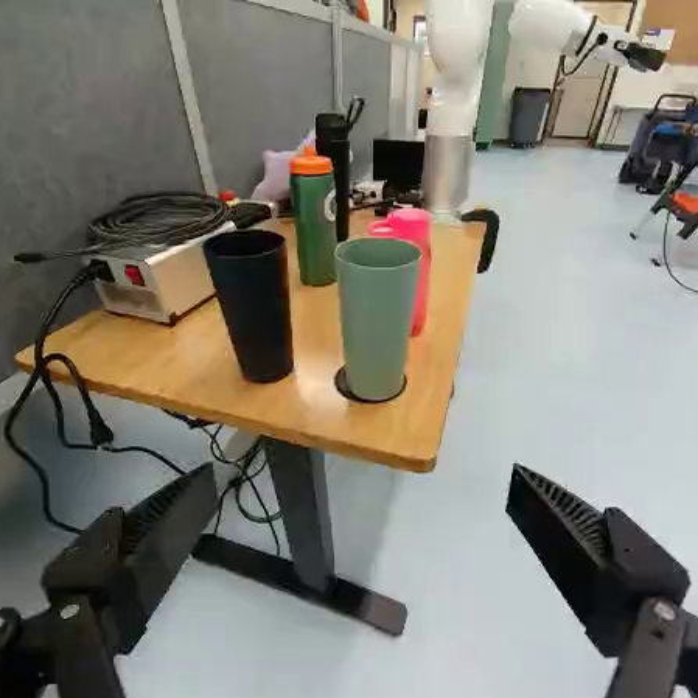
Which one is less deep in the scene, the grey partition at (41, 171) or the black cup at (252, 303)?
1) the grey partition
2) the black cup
2)
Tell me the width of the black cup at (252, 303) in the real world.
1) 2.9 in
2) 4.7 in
1)
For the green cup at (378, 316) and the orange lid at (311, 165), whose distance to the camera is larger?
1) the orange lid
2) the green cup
1)
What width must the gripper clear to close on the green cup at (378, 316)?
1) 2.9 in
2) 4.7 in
1)
